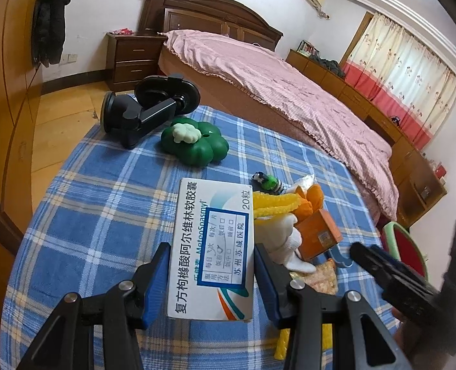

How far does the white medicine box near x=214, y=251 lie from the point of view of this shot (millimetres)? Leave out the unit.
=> 107
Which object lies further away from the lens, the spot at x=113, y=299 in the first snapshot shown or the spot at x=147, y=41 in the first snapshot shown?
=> spot at x=147, y=41 in the first snapshot shown
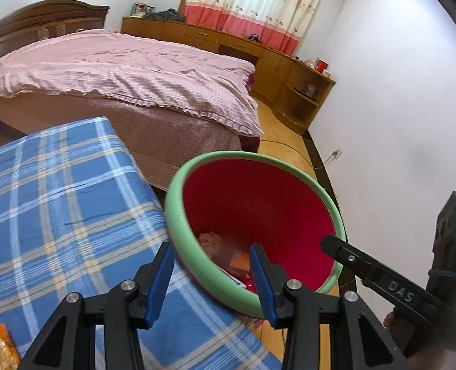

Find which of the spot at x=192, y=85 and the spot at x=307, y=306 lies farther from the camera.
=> spot at x=192, y=85
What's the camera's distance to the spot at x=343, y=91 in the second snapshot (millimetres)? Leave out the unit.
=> 1533
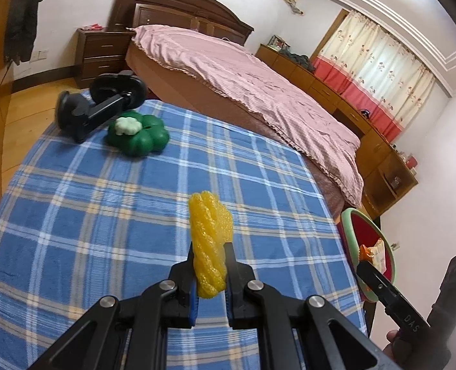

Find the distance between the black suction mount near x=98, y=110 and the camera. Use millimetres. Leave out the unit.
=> 224
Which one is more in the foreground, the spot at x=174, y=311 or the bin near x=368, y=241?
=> spot at x=174, y=311
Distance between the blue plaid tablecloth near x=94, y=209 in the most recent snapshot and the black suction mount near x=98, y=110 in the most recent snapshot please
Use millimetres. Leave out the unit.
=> 148
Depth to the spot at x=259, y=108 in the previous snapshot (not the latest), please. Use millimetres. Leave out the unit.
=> 2353
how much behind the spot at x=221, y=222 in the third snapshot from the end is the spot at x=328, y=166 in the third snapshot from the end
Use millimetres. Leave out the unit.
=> 304
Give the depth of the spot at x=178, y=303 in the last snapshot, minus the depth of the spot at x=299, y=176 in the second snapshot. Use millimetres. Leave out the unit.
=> -252
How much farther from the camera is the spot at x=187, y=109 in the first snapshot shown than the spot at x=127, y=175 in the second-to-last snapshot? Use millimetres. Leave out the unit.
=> 84
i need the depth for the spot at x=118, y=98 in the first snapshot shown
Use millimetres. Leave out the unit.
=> 221
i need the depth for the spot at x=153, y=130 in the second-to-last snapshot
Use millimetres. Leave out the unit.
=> 612
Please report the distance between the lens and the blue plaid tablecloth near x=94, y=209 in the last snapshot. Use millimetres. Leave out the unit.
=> 180
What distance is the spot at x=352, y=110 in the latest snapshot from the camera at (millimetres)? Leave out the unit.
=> 2419
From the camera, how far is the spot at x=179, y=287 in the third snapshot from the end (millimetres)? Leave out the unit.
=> 94
